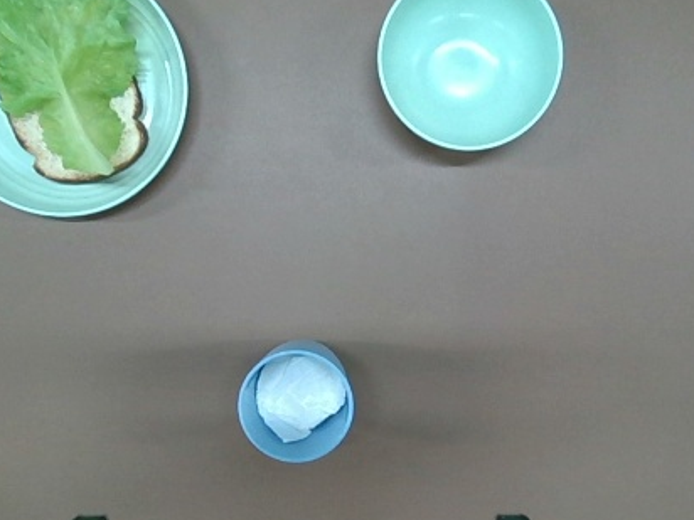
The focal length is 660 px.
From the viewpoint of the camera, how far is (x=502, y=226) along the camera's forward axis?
54.4 cm

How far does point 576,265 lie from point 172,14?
390mm

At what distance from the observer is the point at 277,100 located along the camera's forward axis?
0.536m

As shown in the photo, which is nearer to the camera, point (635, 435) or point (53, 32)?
point (53, 32)

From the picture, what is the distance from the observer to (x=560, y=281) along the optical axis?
547 mm

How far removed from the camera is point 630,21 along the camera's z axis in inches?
21.07

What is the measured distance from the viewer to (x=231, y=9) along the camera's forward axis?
0.531 m

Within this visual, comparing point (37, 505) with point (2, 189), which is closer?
point (2, 189)

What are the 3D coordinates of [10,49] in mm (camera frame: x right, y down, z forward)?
(-254, -159, 496)

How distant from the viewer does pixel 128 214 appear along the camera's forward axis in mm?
539

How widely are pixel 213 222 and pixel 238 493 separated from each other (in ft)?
0.765

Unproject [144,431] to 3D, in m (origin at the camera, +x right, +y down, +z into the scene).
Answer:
(-0.173, 0.147, 0.550)

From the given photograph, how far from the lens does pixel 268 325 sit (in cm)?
54.6

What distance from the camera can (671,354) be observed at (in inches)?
21.73

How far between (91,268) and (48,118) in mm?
124

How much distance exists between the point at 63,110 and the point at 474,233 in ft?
1.099

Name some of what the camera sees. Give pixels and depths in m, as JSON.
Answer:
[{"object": "grey-blue cup", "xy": [293, 403], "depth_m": 0.495}]

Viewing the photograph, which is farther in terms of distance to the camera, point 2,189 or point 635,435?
point 635,435
